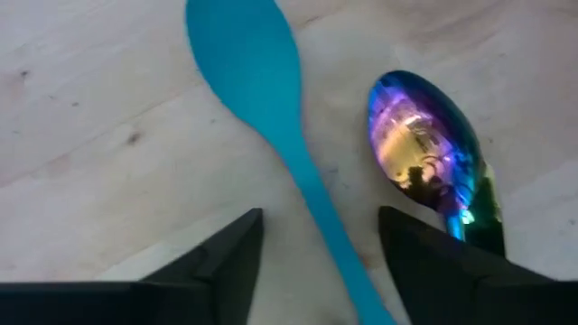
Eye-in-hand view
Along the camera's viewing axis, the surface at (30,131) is 10.4 cm out.
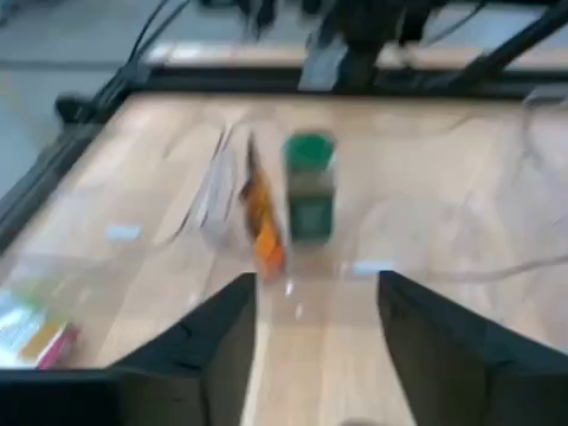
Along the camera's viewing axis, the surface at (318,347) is 31.0 cm out.
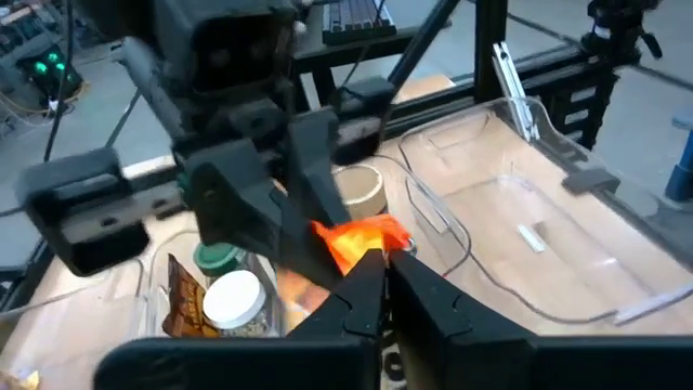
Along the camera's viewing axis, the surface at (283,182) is 18.3 cm out.
